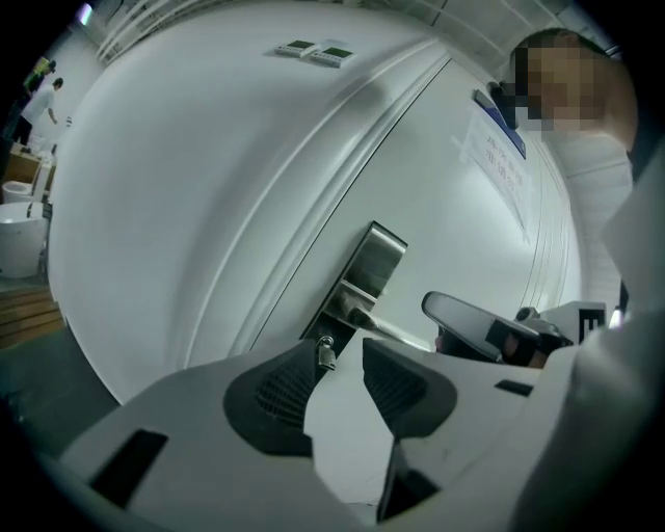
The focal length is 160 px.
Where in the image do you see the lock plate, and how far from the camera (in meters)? (373, 269), 0.228m
